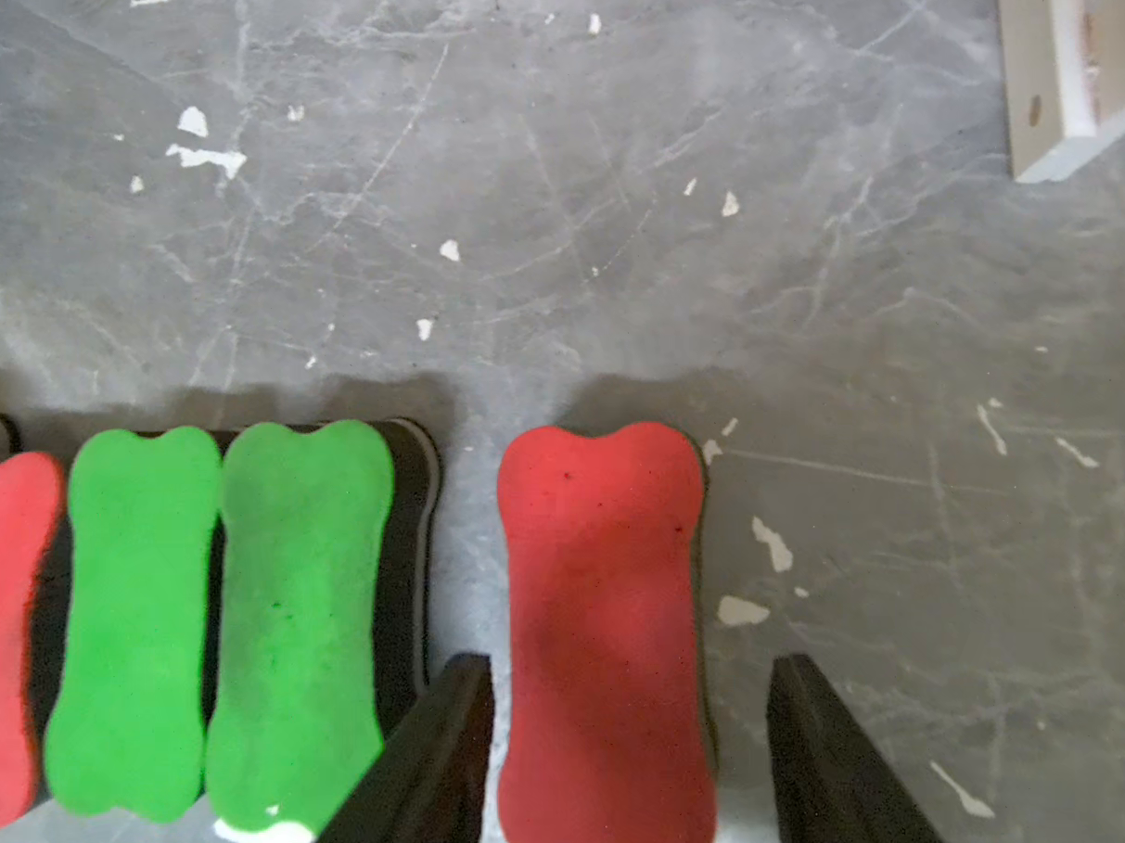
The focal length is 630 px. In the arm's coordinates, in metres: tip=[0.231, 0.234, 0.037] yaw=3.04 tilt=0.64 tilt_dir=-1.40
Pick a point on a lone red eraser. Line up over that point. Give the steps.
Lone red eraser: at (605, 640)
Where the gripper would land: (636, 659)
Error right in the image: about -0.005 m
Error up in the image: about 0.002 m
Image right, in the arm's axes = (cos(yaw), sin(yaw)) = (cos(3.04), sin(3.04)) = (-0.995, 0.101)
Image up, in the arm's axes = (-sin(yaw), cos(yaw)) = (-0.101, -0.995)
Move = error right * image right + error up * image up = -0.005 * (-0.995, 0.101) + 0.002 * (-0.101, -0.995) = (0.005, -0.002) m
New position = tip + move = (0.231, 0.234) + (0.005, -0.002) = (0.236, 0.232) m
Length of the move = sqrt(0.005^2 + (-0.002)^2) = 0.005 m
Lined up before moving (within 0.02 m)? 0.005 < 0.02, so yes
